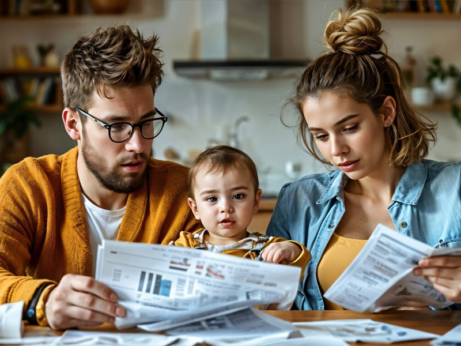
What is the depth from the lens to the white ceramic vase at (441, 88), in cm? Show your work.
Opposite edges: (430, 84), (456, 84)
True size across the view: about 23.2 cm
Size in pixels = 456 - 430 = 26 px
Focal length: about 510 px
Depth = focal length * true size / size in pixels = 510 * 23.2 / 26 = 455.1 cm
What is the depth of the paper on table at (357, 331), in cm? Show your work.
Opposite edges: (297, 327), (431, 333)
True size across the view: about 29.4 cm
Size in pixels = sqrt((431 - 297)^2 + (333 - 327)^2) = 134 px
Depth = focal length * true size / size in pixels = 510 * 29.4 / 134 = 111.9 cm
